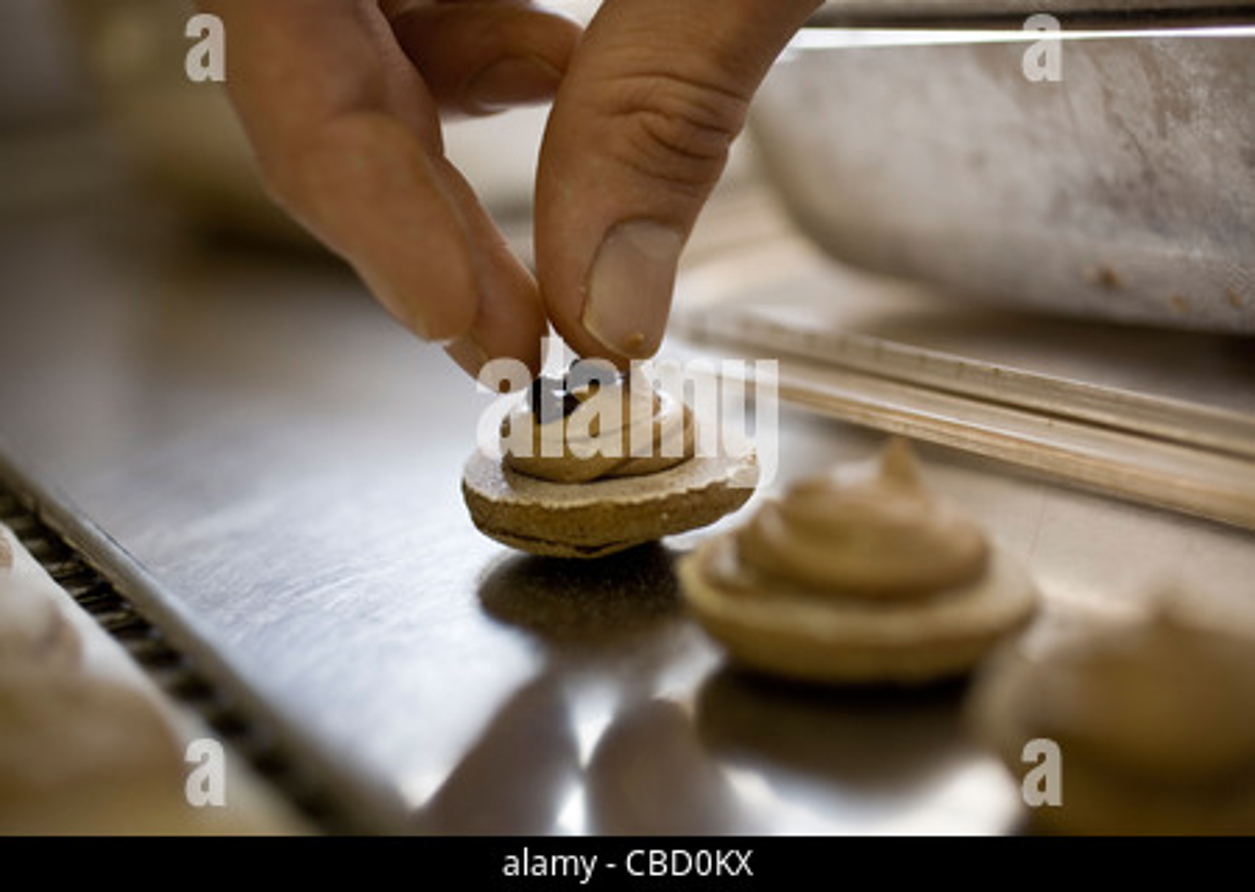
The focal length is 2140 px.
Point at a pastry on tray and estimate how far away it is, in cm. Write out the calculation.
Location: (857, 581)
Endpoints: (681, 581), (1033, 583)
Apparent size = sqrt((1033 - 681)^2 + (583 - 581)^2) = 352 px
Physical size: about 3.6 cm
Distance from the camera = focal length * physical size / apparent size = 2140 * 3.6 / 352 = 21.9 cm
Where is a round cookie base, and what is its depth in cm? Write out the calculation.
Location: (863, 628)
Endpoints: (695, 617), (1024, 625)
Apparent size = sqrt((1024 - 695)^2 + (625 - 617)^2) = 329 px
Physical size: about 3.4 cm
Distance from the camera = focal length * physical size / apparent size = 2140 * 3.4 / 329 = 22.1 cm
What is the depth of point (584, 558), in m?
0.262
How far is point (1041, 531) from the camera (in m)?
0.266
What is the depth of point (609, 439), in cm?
26.0
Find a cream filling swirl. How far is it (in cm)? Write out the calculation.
Location: (860, 536)
Endpoints: (737, 542), (983, 533)
Apparent size = sqrt((983 - 737)^2 + (542 - 533)^2) = 246 px
Physical size: about 2.5 cm
Distance from the camera = focal length * physical size / apparent size = 2140 * 2.5 / 246 = 21.7 cm
